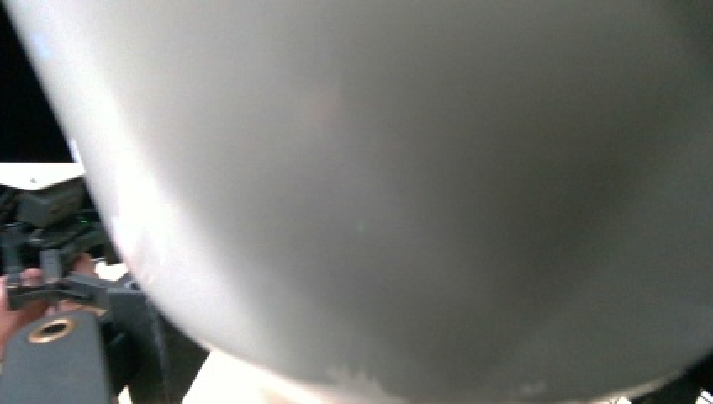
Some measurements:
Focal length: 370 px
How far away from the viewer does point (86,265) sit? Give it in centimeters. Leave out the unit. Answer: 32.2
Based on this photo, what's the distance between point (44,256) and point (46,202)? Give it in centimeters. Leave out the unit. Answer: 4.6
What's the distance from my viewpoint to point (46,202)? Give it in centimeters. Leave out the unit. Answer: 30.9
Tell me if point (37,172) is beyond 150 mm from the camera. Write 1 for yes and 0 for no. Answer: 1
